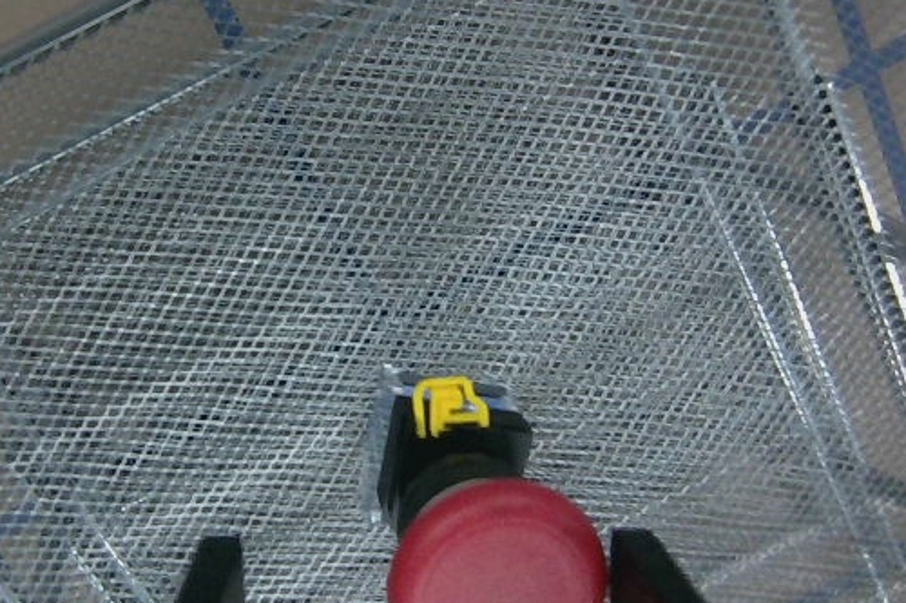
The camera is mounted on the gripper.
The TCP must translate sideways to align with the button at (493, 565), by 1.3 cm right.
